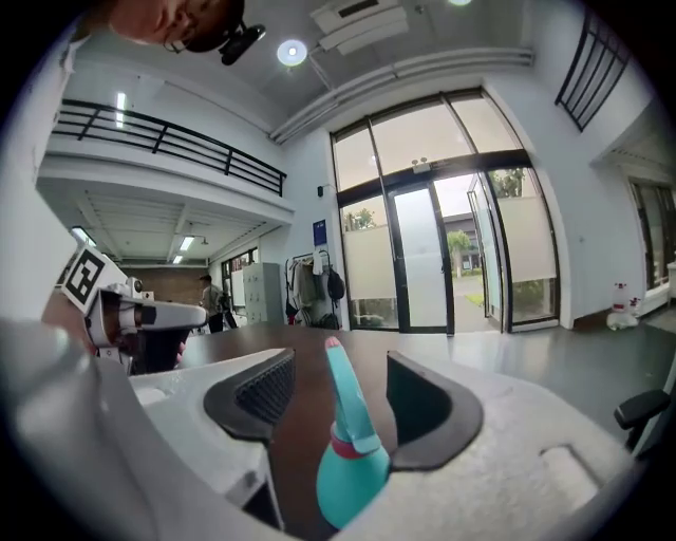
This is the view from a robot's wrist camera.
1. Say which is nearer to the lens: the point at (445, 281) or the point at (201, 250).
Closer: the point at (445, 281)
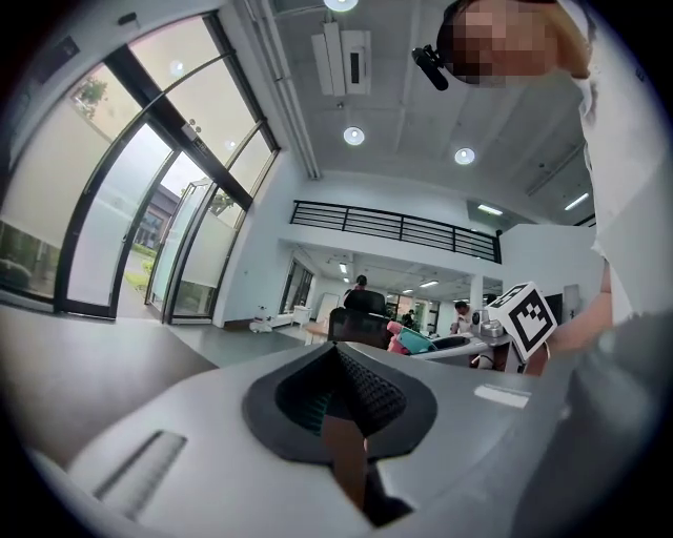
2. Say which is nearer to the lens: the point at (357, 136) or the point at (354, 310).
Closer: the point at (354, 310)
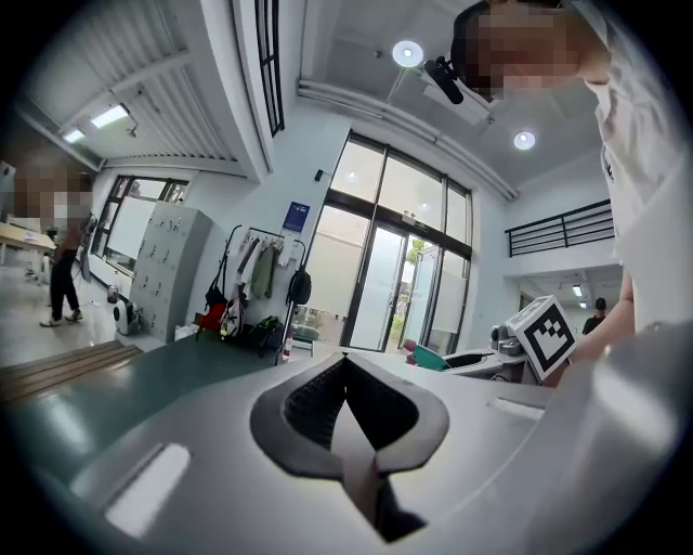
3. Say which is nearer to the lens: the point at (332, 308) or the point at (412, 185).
Closer: the point at (332, 308)
